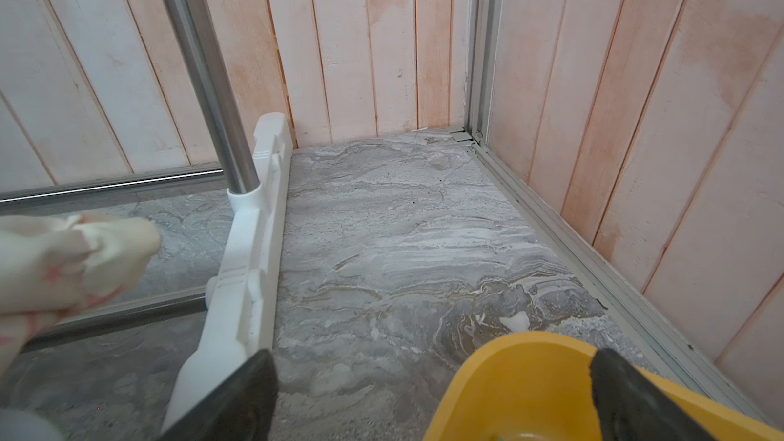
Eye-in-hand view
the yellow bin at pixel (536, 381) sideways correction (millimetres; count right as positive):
49
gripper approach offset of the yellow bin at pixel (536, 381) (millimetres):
45
